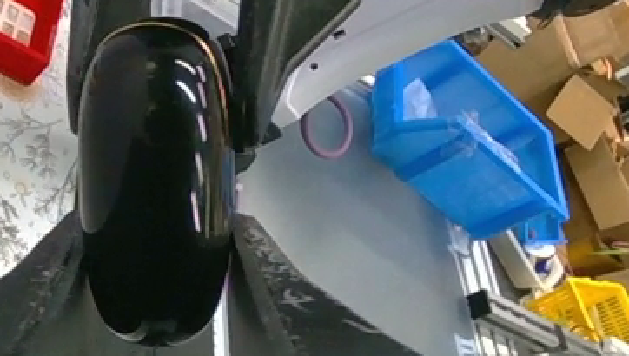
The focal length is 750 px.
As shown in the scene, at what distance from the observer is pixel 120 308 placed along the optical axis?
11.6 centimetres

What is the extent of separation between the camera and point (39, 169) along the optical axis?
533 mm

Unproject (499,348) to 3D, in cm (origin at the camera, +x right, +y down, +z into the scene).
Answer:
(20.4, 19.3, 92.0)

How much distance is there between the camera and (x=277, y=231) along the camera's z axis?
710mm

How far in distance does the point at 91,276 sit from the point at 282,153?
66.6cm

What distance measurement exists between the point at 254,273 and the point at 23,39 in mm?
536

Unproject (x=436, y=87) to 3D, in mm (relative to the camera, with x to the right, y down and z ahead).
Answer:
(151, -117, 1002)

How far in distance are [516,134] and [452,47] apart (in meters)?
0.159

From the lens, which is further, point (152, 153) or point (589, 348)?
point (589, 348)

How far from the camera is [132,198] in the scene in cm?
11.0

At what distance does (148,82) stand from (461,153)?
0.800 metres

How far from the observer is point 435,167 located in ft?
2.998

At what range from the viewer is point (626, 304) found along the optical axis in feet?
9.796

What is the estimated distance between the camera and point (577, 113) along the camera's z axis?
10.878 ft

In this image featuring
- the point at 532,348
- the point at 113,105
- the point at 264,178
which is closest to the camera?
the point at 113,105

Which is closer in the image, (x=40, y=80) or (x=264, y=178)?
(x=40, y=80)

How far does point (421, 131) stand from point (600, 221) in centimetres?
295.6

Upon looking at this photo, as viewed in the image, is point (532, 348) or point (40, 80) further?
point (532, 348)

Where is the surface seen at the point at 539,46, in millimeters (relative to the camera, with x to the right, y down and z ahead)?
(895, -546, 3249)

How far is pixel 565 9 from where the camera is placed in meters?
0.503

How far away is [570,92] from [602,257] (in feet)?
2.534

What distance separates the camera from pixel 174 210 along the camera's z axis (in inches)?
4.36

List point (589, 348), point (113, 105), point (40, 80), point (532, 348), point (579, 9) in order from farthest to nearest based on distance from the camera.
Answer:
point (589, 348)
point (532, 348)
point (40, 80)
point (579, 9)
point (113, 105)
